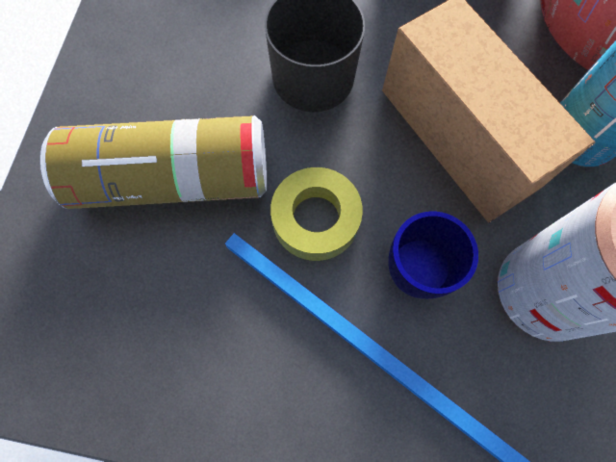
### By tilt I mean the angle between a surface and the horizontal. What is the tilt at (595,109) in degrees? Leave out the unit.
90

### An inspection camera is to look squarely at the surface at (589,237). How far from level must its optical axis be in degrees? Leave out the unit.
0

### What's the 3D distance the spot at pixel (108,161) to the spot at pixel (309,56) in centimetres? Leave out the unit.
17.2

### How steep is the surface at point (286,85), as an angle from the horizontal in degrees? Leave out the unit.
88

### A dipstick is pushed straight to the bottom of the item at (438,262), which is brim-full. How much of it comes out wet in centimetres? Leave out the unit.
3.9

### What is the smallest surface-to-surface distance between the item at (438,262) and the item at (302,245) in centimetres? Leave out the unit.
2.3

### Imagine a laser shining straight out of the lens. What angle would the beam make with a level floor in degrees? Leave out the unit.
72

